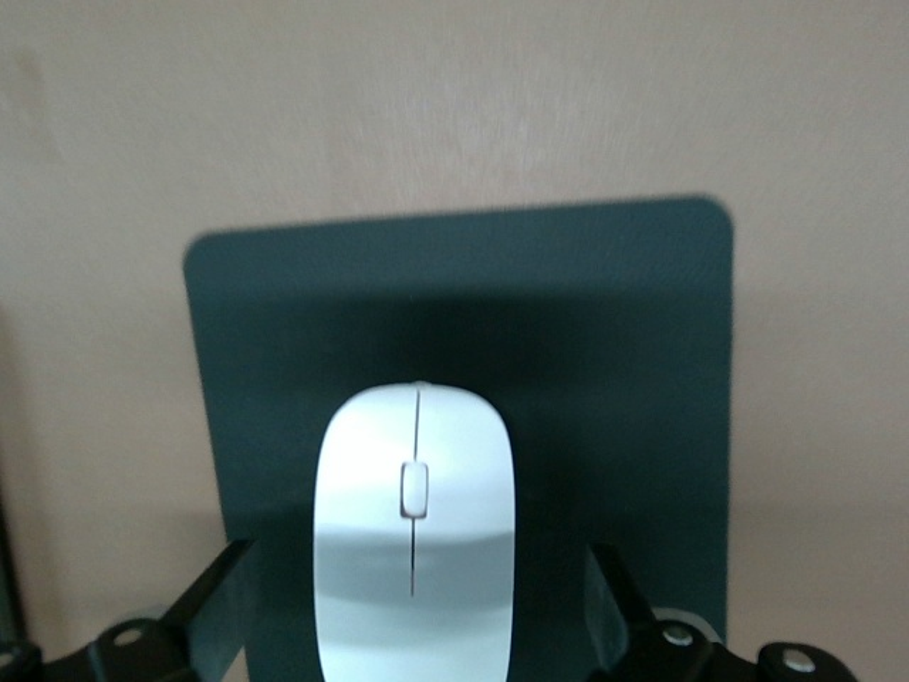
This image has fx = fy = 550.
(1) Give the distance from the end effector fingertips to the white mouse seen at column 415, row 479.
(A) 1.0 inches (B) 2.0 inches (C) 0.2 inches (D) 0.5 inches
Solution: A
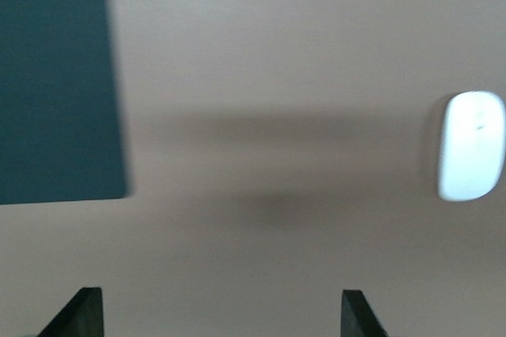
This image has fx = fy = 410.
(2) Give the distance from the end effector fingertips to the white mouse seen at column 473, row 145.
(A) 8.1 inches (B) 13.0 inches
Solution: B
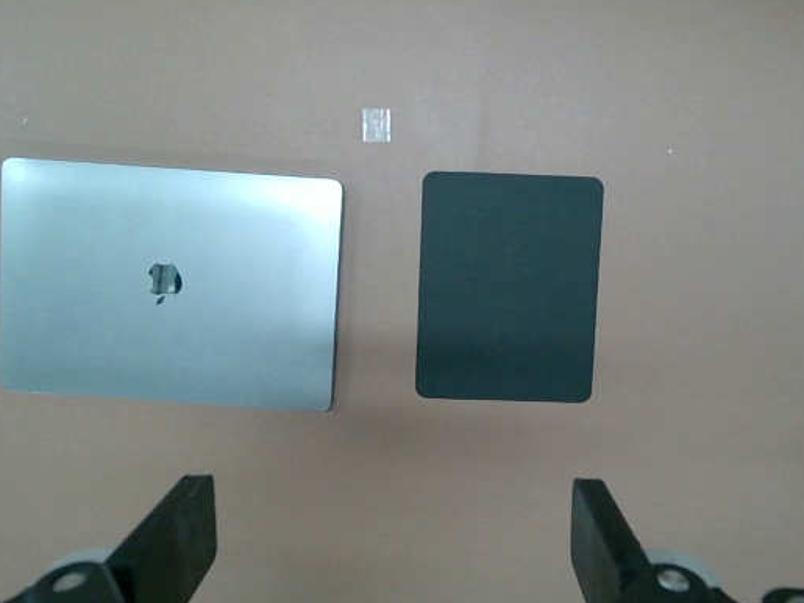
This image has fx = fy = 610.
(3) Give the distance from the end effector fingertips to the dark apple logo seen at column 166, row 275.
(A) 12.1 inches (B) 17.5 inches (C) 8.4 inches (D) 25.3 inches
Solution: B
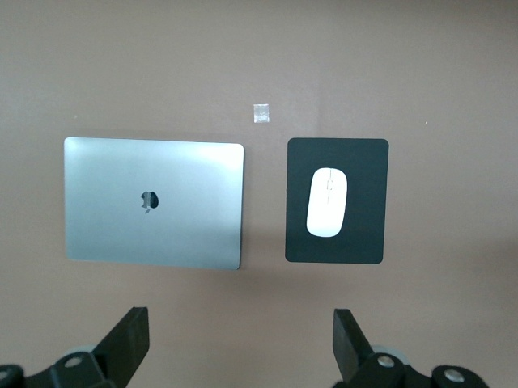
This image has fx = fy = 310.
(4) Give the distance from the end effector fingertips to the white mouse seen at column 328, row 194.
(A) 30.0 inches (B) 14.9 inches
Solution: B
